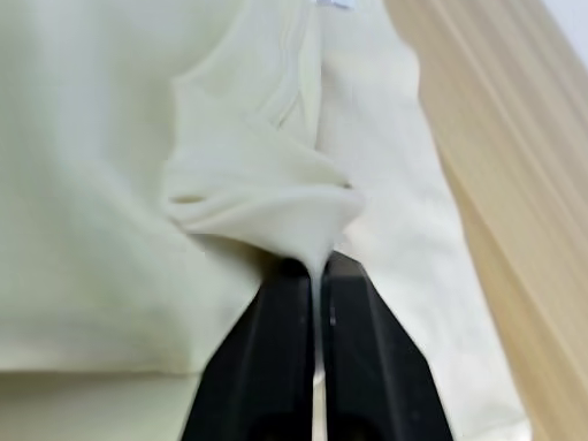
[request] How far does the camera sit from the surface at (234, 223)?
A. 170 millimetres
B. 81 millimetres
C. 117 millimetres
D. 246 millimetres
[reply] B
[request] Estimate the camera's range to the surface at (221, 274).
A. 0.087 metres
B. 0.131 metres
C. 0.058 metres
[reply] A
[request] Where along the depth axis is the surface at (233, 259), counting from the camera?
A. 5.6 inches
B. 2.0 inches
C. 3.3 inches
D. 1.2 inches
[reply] C
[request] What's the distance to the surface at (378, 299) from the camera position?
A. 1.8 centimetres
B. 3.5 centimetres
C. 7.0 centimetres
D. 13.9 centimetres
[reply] C
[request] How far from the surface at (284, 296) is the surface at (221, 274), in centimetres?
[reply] 2.4 centimetres
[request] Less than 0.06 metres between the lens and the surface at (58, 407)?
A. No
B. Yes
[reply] A
